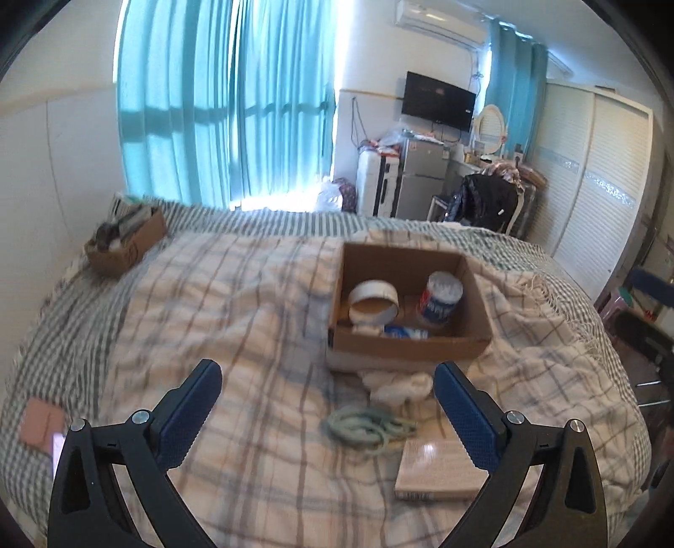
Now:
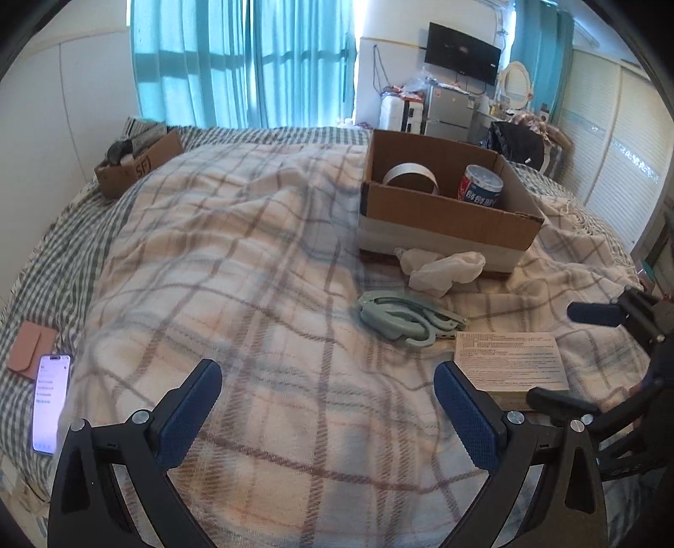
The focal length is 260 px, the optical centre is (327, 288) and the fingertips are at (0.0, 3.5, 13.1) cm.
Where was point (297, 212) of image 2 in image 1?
[275, 335]
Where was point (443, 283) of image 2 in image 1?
[396, 402]
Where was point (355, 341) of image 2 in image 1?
[324, 454]
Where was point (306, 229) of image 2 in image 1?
[283, 352]
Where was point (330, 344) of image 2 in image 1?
[304, 465]
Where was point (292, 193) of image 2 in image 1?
[270, 312]
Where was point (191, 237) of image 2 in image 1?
[188, 367]
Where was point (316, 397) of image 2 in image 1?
[294, 506]
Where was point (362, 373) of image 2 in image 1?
[328, 481]
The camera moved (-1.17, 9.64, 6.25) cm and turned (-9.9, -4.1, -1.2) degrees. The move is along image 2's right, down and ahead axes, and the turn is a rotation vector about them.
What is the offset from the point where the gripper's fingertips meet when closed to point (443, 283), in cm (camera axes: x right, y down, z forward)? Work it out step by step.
Same point in image 1: (396, 402)
Lens distortion: too large to triangulate
Estimated depth ≈ 24.4 cm
Right of the camera ≈ 11.7 cm
Down from the camera ≈ -0.5 cm
Offset = (right, down, depth) − fingertips = (11.7, -0.5, 24.4) − (0.0, 3.5, 13.1) = (11.7, -4.0, 11.3) cm
Would the fingertips close on that exact spot? no
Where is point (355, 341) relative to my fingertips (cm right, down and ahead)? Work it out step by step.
Same point in image 1: (324, 454)
Lens distortion: too large to triangulate
Estimated depth ≈ 20.7 cm
Right of the camera = (x − centre x) × depth ÷ focal length = (355 − 327) × 20.7 ÷ 260 = 2.2 cm
Down from the camera = (y − centre y) × depth ÷ focal length = (341 − 288) × 20.7 ÷ 260 = 4.2 cm
Offset = (right, down, depth) − fingertips = (2.2, 4.2, 20.7) − (0.0, 3.5, 13.1) = (2.2, 0.7, 7.6) cm
Would the fingertips close on that exact spot? no
